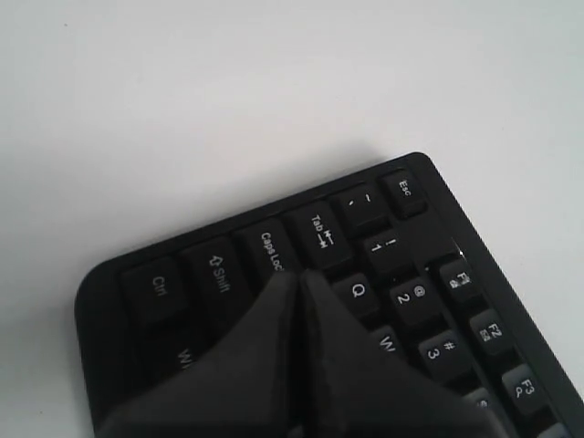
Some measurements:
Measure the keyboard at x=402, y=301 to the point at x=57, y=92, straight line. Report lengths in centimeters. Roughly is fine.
16 cm
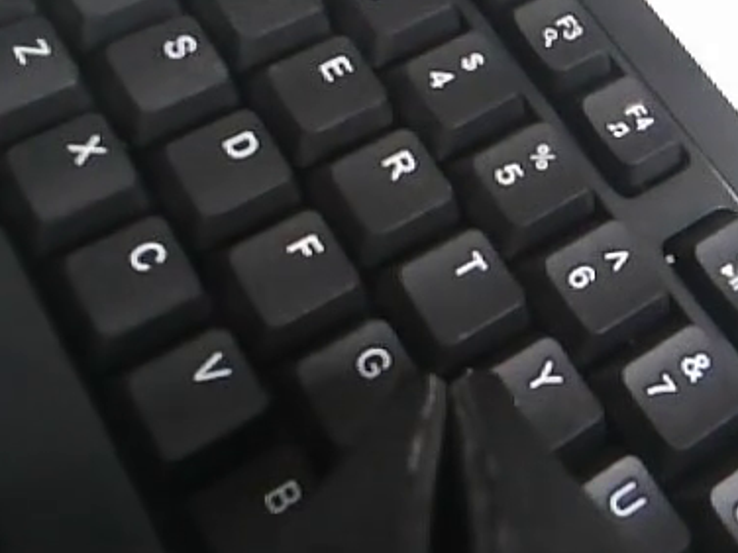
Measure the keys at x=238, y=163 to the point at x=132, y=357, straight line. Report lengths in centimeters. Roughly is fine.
3 cm
